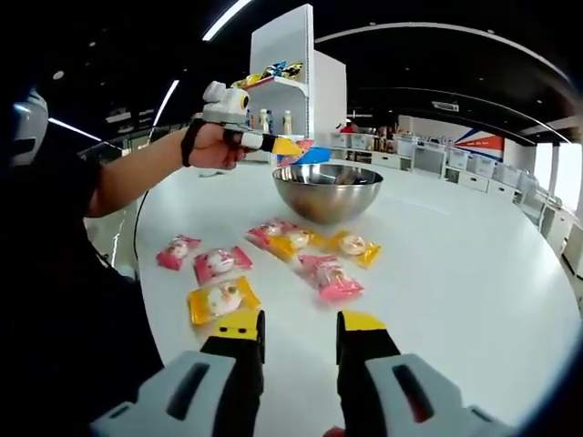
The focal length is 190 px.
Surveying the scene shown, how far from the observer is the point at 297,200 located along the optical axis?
0.956ft

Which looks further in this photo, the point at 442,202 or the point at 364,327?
the point at 442,202

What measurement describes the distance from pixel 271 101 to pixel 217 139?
1.22 metres

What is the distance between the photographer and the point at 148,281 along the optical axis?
0.627 ft

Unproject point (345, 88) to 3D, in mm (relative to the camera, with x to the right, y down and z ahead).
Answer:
(878, -2500, 2997)

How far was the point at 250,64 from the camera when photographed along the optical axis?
4.340 ft

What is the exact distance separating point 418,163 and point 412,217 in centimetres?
205.4

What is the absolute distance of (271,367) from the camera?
11.7cm

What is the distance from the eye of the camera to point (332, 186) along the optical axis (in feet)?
0.83

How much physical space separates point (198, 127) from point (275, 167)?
0.72 meters

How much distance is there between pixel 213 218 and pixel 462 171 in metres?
2.38

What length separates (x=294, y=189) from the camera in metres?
0.28

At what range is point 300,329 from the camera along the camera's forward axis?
154mm

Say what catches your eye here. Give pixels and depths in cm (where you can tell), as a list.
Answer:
- yellow packet (221, 299): 16.3 cm
- bowl (328, 198): 26.7 cm
- pink packet (306, 145): 30.1 cm
- white table (474, 273)

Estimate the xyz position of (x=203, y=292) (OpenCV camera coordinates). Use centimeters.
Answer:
(-9.9, 7.6, 17.0)

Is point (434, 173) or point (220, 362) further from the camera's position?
point (434, 173)

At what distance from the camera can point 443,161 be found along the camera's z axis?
164.7cm

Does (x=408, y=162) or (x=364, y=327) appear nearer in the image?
(x=364, y=327)
